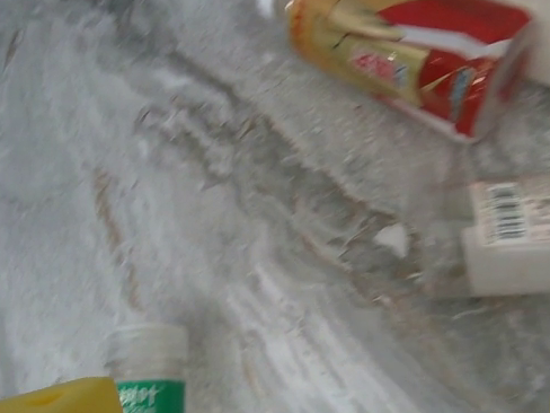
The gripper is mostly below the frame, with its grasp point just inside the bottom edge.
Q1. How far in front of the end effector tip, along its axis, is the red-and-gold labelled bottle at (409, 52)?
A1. 18.1 cm.

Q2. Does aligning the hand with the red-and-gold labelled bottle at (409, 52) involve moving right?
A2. Yes.

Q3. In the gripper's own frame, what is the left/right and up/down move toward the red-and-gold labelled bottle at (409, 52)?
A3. Right: 4.1 cm and up: 5.6 cm.

